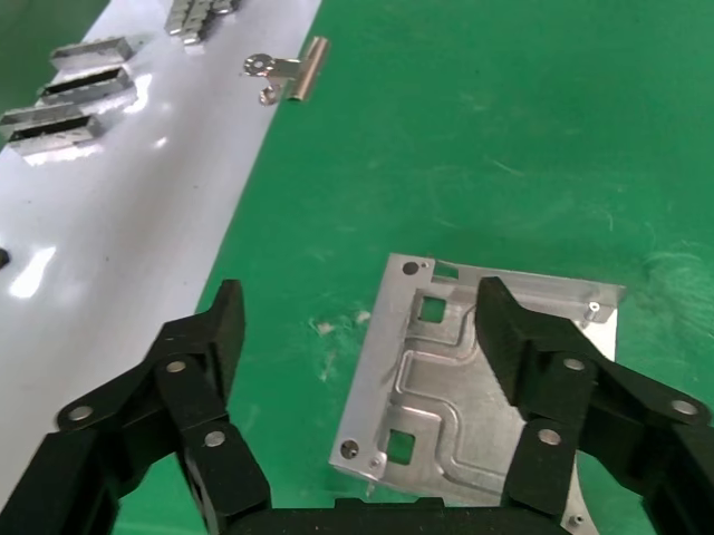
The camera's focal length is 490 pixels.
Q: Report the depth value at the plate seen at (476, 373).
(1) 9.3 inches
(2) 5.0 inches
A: 1
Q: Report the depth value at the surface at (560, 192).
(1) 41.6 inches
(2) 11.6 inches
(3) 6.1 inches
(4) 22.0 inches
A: 2
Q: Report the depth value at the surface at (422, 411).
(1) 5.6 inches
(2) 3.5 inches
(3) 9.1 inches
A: 3
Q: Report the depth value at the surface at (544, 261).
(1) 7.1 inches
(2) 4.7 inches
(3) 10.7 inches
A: 3
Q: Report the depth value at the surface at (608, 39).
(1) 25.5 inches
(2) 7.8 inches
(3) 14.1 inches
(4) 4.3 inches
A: 3
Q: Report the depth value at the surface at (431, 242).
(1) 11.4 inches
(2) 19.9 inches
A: 1
